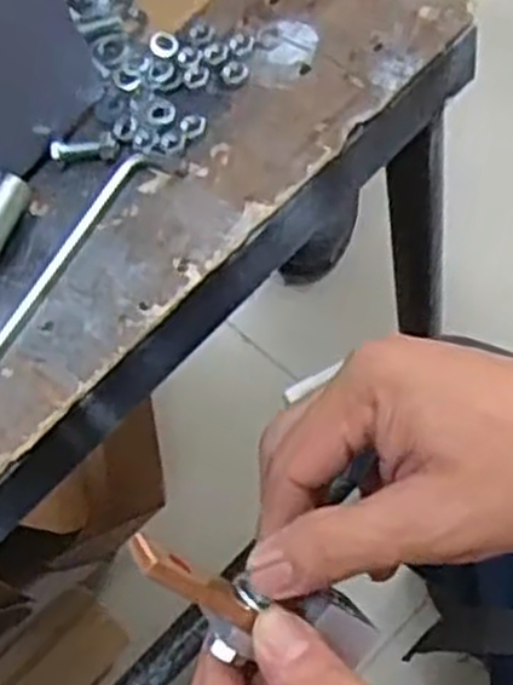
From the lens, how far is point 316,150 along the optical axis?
43.5 centimetres

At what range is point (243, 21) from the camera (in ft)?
1.555

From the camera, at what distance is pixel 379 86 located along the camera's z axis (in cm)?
44.6

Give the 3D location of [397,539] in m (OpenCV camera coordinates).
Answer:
(0.042, 0.059, 0.282)

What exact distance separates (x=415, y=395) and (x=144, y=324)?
16.1 centimetres

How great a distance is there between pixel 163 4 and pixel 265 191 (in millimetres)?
126

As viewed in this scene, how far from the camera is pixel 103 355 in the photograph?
40.7 centimetres

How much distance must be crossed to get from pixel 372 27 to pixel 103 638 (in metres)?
0.754

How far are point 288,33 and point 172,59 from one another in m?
0.056

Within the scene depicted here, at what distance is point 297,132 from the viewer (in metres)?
0.443

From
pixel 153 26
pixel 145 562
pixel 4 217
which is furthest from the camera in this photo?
pixel 153 26

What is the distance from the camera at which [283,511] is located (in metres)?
0.304

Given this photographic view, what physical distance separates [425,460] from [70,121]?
0.270m

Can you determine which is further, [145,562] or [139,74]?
[139,74]

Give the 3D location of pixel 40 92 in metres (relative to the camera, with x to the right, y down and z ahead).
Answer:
(-0.100, -0.115, 0.461)

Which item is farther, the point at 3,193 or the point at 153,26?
the point at 153,26

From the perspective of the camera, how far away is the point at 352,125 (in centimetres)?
43.8

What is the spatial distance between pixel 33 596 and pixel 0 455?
653mm

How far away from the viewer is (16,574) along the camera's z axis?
99.0cm

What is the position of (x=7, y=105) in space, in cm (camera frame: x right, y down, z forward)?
(-11.6, -10.9, 46.2)

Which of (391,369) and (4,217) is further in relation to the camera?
(4,217)

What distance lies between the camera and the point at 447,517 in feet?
0.909

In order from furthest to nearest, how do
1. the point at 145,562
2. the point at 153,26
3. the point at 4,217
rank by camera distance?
the point at 153,26 > the point at 4,217 > the point at 145,562
